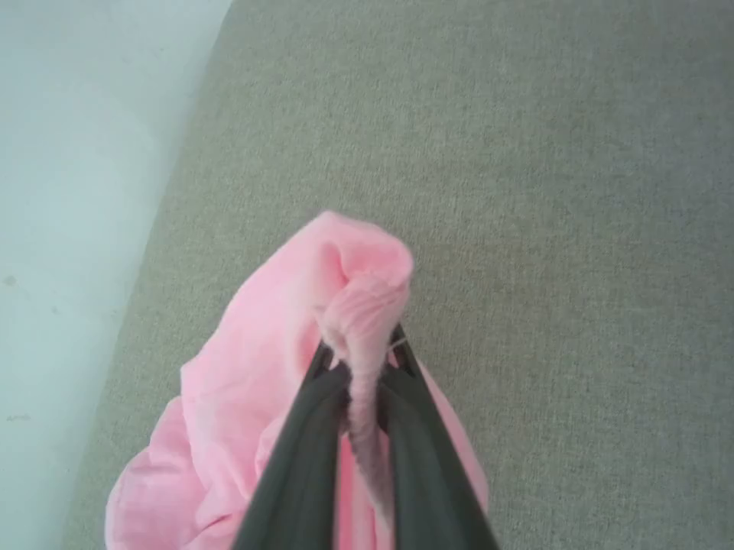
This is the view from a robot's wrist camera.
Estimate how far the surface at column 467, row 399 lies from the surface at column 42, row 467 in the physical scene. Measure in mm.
434
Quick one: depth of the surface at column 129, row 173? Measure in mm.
429
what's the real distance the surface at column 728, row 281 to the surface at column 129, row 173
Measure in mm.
537
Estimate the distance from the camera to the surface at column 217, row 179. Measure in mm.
331
